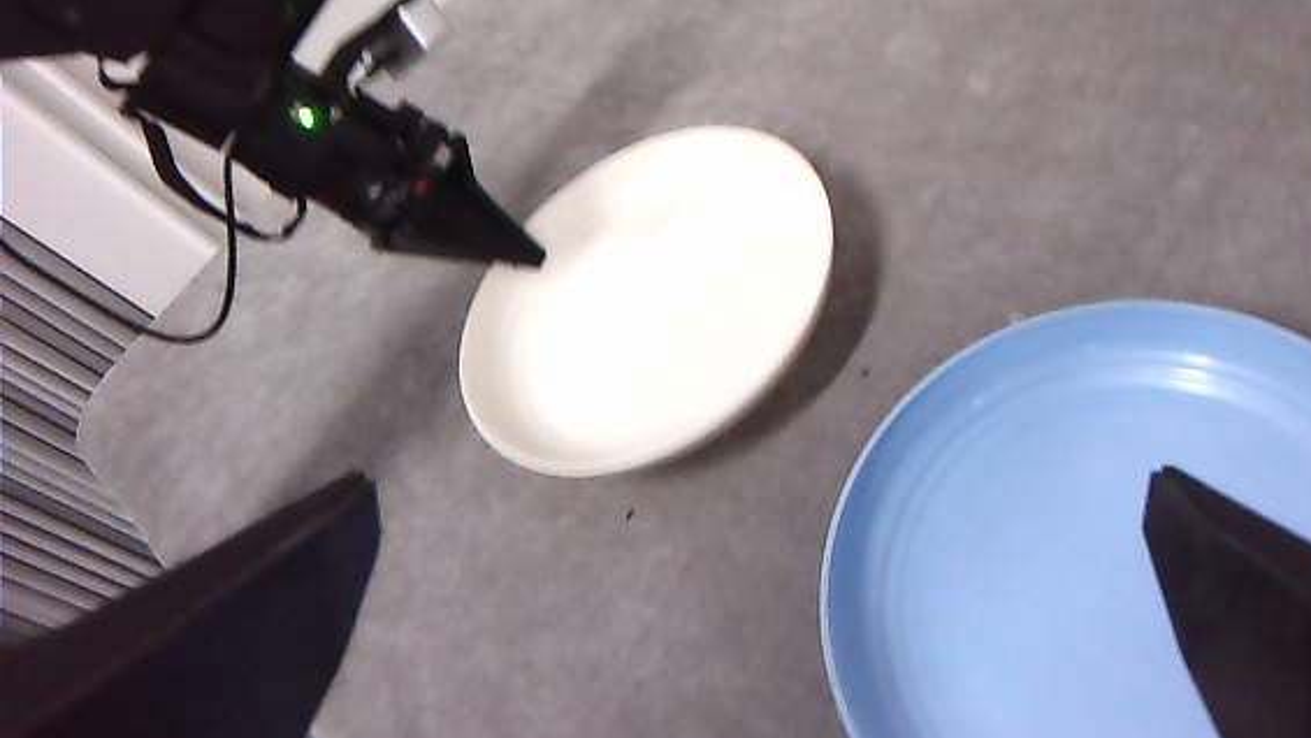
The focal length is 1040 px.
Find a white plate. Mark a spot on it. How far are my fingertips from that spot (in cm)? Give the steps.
Where the fingertips would meet: pixel (769, 503), depth ~ 12.3 cm
White plate: pixel (611, 358), depth ~ 50.5 cm
Ahead = object depth - fingertip depth = 50.5 - 12.3 = 38.2 cm
Right of the fingertips ~ -7.3 cm
Down from the fingertips ~ 2.2 cm
Straight-line distance = sqrt(ahead**2 + right**2 + down**2) = sqrt(38.2**2 + (-7.3)**2 + 2.2**2) = 39.0 cm
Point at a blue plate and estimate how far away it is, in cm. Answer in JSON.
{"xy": [1008, 674], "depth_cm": 34.4}
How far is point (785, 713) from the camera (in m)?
0.38
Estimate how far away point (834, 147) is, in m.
0.54
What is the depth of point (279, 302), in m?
0.69
